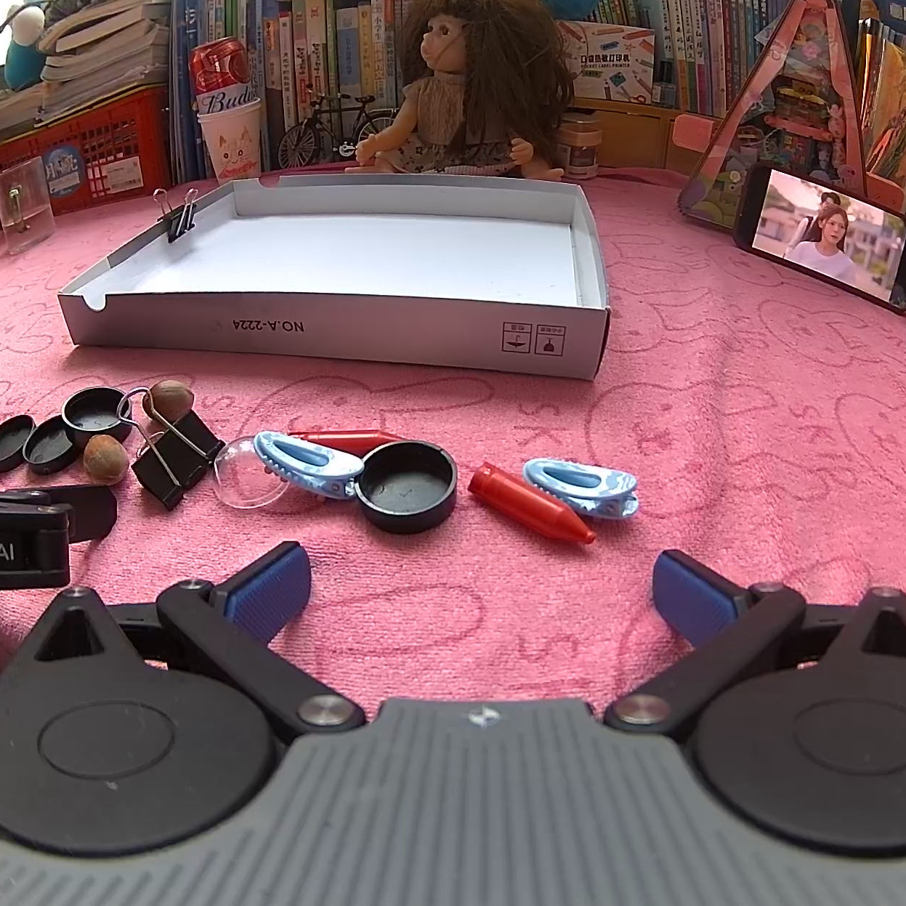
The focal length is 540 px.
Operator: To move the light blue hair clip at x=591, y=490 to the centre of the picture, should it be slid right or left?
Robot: left
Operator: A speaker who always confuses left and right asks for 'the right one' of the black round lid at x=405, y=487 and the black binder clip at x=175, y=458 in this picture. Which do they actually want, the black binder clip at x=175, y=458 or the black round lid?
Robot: the black binder clip
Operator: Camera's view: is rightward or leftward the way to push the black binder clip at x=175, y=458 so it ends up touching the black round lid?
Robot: rightward
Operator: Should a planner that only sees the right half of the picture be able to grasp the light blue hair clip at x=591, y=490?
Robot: yes
